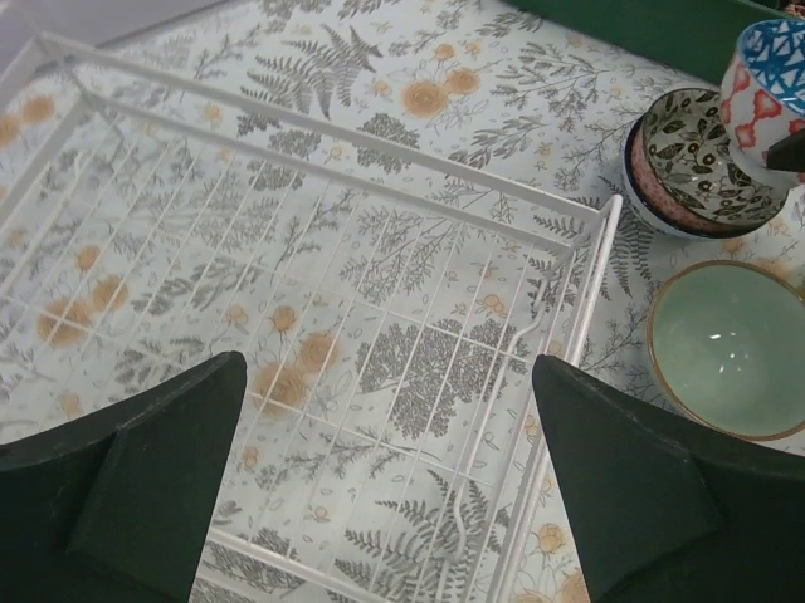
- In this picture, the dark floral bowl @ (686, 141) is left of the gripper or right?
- Right.
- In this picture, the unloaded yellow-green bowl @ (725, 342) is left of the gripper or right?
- Right.
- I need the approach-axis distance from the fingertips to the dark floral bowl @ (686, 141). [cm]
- 27.6 centimeters.
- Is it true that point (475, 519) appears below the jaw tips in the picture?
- Yes.
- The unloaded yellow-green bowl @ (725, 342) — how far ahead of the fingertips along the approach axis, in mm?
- 126 millimeters.
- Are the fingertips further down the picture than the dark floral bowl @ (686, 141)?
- Yes.
